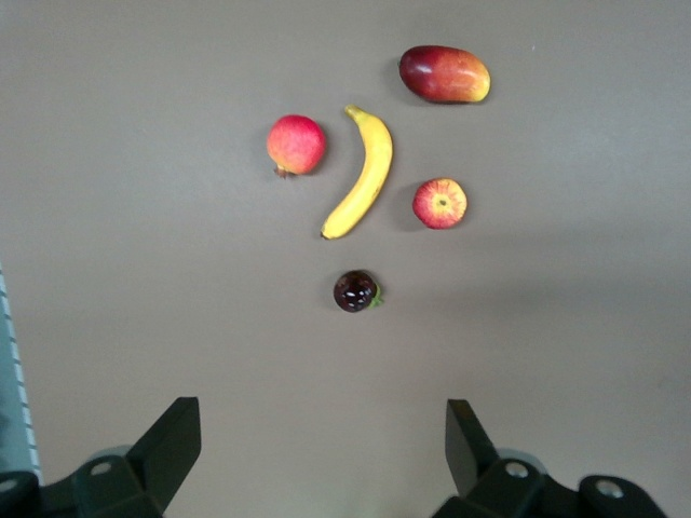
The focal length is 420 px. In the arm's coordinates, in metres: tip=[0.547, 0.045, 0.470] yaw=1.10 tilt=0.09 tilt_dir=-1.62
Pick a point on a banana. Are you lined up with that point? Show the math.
Banana: at (358, 200)
Going straight down, the gripper lands at: (367, 265)
Gap right in the picture ≈ -0.008 m
Gap up in the picture ≈ 0.098 m
Picture right, in the arm's axes = (cos(yaw), sin(yaw)) = (cos(1.10), sin(1.10)) = (0.454, 0.891)
Picture up, in the arm's axes = (-sin(yaw), cos(yaw)) = (-0.891, 0.454)
Move = gap right * picture right + gap up * picture up = -0.008 * (0.454, 0.891) + 0.098 * (-0.891, 0.454) = (-0.091, 0.037) m
Goal = tip + move = (0.547, 0.045) + (-0.091, 0.037) = (0.456, 0.082) m
Distance to move = sqrt((-0.091)^2 + 0.037^2) = 0.098 m
Lined up (within 0.02 m)? 0.098 >= 0.02, so no
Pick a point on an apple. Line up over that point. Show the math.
Apple: at (439, 202)
Going straight down, the gripper lands at: (367, 265)
Gap right in the picture ≈ 0.099 m
Gap up in the picture ≈ 0.092 m
Picture right, in the arm's axes = (cos(yaw), sin(yaw)) = (cos(1.10), sin(1.10)) = (0.454, 0.891)
Picture up, in the arm's axes = (-sin(yaw), cos(yaw)) = (-0.891, 0.454)
Move = gap right * picture right + gap up * picture up = 0.099 * (0.454, 0.891) + 0.092 * (-0.891, 0.454) = (-0.037, 0.130) m
Goal = tip + move = (0.547, 0.045) + (-0.037, 0.130) = (0.510, 0.175) m
Distance to move = sqrt((-0.037)^2 + 0.130^2) = 0.135 m
Lined up already (within 0.02 m)? 0.135 >= 0.02, so no
